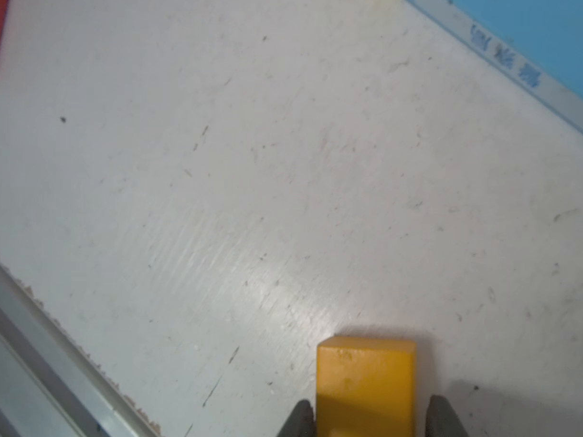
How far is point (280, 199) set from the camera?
0.385 feet

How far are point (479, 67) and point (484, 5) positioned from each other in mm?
16

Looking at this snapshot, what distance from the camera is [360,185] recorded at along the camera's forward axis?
10.6 cm

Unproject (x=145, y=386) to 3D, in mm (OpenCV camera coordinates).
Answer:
(-53, 59, 130)

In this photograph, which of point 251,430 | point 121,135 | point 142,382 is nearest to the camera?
point 251,430

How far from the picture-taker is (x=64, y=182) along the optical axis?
0.161 metres

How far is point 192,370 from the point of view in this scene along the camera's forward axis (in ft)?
0.403

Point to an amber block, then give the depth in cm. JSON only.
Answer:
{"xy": [363, 381], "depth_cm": 7.8}

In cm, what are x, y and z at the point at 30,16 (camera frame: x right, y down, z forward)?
(-12.2, -9.0, 18.4)

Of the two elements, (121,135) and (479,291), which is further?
(121,135)

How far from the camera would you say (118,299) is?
0.141 meters

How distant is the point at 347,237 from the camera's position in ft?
0.346

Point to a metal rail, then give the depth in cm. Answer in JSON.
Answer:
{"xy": [22, 341], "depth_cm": 15.8}

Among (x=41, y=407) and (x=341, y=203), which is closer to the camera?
(x=341, y=203)

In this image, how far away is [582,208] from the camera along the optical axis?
0.079 metres

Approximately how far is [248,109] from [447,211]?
0.267 feet

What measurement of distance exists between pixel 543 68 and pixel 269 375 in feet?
0.392

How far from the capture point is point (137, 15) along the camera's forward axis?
15.7cm

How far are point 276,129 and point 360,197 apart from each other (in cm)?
4.0
